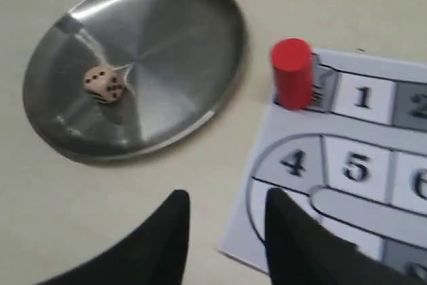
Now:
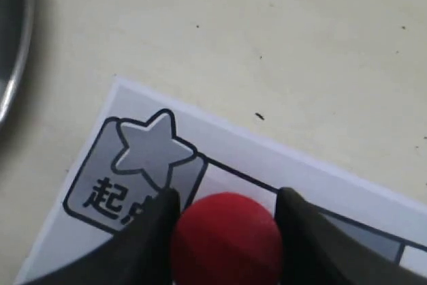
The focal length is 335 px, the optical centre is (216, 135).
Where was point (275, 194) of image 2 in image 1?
[379, 78]
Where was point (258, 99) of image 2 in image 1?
[359, 43]
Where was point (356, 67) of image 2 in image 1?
[406, 22]
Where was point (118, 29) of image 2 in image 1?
[281, 30]
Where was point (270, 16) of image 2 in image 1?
[356, 12]
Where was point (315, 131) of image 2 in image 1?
[393, 50]
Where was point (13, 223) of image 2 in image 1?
[247, 110]
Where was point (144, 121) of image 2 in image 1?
hidden
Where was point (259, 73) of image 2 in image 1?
[356, 33]
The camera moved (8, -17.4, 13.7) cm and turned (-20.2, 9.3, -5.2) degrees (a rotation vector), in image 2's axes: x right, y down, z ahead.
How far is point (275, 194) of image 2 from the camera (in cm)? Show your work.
Match in image 1: (379, 78)
Lens distortion: small
With the camera's turn undone = (379, 78) rotated by (20.2, -9.3, 5.2) degrees = (341, -34)
Shift in y = -34 − 194 = -228 px
Pixels from centre = -34 − 135 = -169 px
Depth = (focal length × move down − pixels from centre × move ahead) / shift = (335 × (-17.4) − (-169) × 13.7) / (-228) = (-5829 − (-2315.3)) / (-228) = -3513.7 / (-228) = 15.4 cm
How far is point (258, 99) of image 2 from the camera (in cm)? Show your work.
Match in image 1: (359, 43)
Lens distortion: small
With the camera's turn undone = (359, 43) rotated by (20.2, -9.3, 5.2) degrees = (330, -80)
Shift in y = -80 − 99 = -179 px
Pixels from centre = -80 − 135 = -215 px
Depth = (focal length × move down − pixels from centre × move ahead) / shift = (335 × (-17.4) − (-215) × 13.7) / (-179) = (-5829 − (-2945.5)) / (-179) = -2883.5 / (-179) = 16.1 cm
